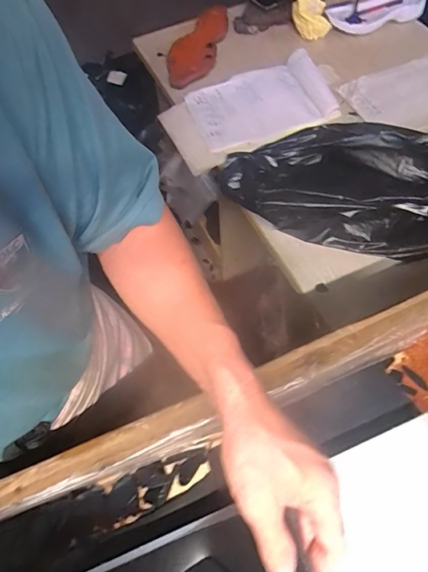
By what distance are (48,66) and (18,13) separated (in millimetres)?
28

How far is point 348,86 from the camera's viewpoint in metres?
0.903

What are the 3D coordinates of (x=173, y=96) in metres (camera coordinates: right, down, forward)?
(-0.095, -0.444, 0.915)

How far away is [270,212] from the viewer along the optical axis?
63.9 cm

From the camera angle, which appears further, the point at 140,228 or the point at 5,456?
the point at 5,456

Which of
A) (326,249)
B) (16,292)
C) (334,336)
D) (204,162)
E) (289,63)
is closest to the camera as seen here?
(16,292)

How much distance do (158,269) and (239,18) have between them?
3.137 ft

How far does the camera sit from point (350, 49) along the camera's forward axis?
1007 millimetres

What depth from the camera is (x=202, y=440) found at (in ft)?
1.244

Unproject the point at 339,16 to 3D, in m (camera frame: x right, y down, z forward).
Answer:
(0.317, -0.681, 0.991)

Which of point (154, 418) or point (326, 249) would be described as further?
point (326, 249)

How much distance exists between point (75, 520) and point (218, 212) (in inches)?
38.60

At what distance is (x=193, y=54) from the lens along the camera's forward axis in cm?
95.5

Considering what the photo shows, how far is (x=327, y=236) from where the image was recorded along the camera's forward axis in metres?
0.680

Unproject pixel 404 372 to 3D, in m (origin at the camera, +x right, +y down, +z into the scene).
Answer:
(0.195, 0.088, 0.398)

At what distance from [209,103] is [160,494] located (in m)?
0.801

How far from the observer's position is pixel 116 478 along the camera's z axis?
14.72 inches

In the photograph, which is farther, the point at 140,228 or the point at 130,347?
the point at 130,347

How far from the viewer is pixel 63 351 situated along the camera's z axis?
0.365 m

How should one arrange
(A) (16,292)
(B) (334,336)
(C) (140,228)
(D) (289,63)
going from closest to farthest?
(A) (16,292) < (C) (140,228) < (B) (334,336) < (D) (289,63)

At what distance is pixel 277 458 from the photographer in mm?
258

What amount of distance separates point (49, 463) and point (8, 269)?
210mm

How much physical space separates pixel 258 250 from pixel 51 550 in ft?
3.147
